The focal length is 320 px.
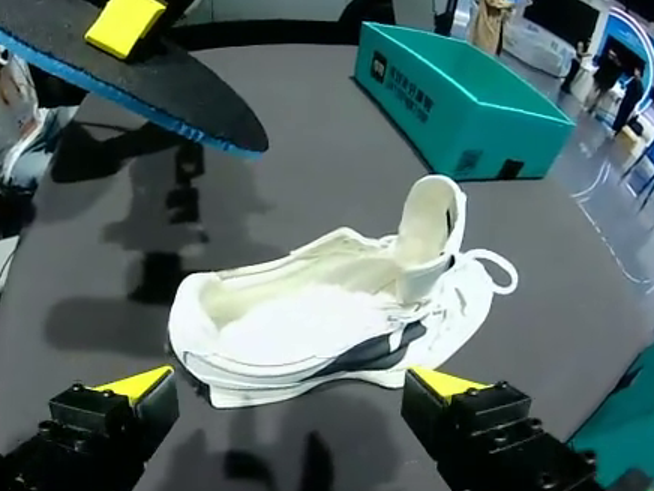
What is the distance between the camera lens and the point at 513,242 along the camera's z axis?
1.319 feet

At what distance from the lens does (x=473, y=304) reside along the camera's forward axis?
0.260m

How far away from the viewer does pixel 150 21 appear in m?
0.096

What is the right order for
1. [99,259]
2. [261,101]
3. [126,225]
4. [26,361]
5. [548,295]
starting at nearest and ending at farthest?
[26,361] < [99,259] < [126,225] < [548,295] < [261,101]

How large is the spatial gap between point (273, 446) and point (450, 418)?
0.636 ft

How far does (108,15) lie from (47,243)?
1.136ft

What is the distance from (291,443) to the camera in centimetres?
21.9

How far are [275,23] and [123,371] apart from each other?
2.369 m

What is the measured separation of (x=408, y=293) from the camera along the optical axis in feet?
0.614

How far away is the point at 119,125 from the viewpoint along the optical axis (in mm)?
447

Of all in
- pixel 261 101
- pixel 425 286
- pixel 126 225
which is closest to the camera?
pixel 425 286

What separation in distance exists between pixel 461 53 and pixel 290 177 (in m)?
0.616

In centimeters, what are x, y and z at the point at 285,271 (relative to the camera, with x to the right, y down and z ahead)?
(-2.8, 1.7, 21.5)

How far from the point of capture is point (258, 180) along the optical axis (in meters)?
0.395

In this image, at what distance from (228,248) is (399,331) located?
0.198m

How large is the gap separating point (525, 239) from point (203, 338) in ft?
1.471

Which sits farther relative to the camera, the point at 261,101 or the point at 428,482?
the point at 261,101

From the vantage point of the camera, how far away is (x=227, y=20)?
1.842 metres

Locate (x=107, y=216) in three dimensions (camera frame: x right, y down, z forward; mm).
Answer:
(-270, -39, 325)

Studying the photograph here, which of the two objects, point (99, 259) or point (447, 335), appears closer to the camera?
point (447, 335)

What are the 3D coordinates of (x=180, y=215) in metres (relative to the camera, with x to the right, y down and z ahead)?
(-0.170, -0.037, 0.343)

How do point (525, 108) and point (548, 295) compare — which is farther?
point (525, 108)

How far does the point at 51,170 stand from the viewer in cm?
36.1
